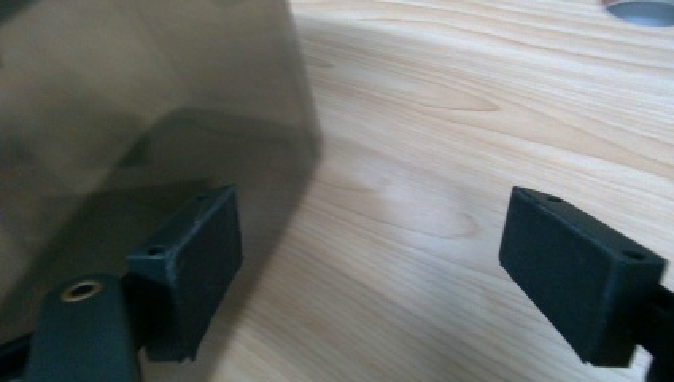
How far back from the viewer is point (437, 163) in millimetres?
156

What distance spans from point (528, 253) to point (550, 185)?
6.8 centimetres

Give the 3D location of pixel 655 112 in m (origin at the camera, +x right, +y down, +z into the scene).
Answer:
(0.135, -0.033, 0.145)

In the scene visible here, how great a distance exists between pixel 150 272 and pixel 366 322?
0.084 m

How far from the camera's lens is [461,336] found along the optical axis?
0.117m

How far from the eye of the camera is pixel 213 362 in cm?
13.2

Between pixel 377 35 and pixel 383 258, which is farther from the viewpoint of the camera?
pixel 377 35

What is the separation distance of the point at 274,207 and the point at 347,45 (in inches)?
4.72

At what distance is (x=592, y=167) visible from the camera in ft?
0.454

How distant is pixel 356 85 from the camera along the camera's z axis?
0.197m

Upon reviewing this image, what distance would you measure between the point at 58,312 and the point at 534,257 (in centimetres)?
9.8

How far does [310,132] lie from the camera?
185 millimetres

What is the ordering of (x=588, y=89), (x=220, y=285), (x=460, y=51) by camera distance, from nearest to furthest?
(x=220, y=285), (x=588, y=89), (x=460, y=51)

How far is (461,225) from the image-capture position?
0.138m

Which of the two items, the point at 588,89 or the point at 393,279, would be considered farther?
the point at 588,89

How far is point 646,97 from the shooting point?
0.150 metres

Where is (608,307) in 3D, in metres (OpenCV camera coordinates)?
(0.051, 0.022, 0.064)

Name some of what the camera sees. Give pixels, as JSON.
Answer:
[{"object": "box wall", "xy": [143, 102]}]
